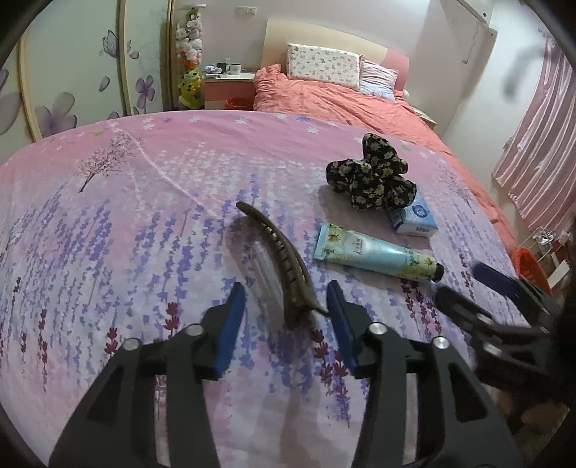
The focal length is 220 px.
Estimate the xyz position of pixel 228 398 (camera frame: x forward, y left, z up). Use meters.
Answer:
(0.099, 0.033, -0.094)

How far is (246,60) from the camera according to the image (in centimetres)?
152.3

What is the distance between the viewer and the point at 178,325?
0.394 feet

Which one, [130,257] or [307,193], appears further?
[307,193]

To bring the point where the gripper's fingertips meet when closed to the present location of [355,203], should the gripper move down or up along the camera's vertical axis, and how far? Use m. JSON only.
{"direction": "up", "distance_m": 0.064}

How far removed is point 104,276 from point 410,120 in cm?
194.5

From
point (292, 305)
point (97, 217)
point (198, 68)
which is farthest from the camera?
point (198, 68)

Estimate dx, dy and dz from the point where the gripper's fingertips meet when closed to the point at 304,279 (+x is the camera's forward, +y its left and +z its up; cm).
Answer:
(0.6, -1.1, 0.7)

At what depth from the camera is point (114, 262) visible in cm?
13.4

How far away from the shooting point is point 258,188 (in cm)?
20.8

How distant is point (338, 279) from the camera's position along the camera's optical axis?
0.529ft

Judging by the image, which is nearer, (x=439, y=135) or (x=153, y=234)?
(x=153, y=234)

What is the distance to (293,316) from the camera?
13.0cm

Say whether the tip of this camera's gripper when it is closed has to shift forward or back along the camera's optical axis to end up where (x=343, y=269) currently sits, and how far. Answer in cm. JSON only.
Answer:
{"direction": "forward", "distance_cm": 3.7}

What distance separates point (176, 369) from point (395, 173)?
0.693 feet

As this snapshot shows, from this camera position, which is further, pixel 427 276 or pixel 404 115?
pixel 404 115

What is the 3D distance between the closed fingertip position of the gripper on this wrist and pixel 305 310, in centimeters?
1.7

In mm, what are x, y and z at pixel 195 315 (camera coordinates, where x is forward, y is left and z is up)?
(127, 58, -51)

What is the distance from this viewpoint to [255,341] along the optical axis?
124mm

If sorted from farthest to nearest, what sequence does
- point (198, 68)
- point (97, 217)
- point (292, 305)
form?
point (198, 68)
point (97, 217)
point (292, 305)

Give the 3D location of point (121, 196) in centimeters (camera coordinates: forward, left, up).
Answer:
(17.5, 16.6, 3.9)

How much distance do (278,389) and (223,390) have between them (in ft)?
0.107

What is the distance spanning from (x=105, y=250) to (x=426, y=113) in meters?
3.107

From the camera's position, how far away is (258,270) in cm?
15.5

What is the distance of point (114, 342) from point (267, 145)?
0.854 ft

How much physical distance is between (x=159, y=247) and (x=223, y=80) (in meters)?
1.820

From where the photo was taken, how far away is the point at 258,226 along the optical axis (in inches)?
6.95
